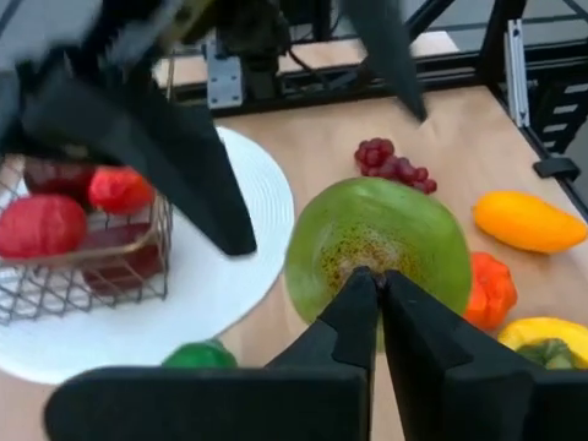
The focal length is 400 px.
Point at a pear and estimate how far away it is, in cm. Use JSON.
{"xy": [371, 224], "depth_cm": 13.6}
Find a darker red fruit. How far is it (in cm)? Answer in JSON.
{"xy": [42, 222], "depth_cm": 38.4}
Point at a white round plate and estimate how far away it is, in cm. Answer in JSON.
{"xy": [45, 349], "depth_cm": 37.7}
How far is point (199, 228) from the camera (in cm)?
12.0
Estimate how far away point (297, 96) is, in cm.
59.6
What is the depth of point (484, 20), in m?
2.600
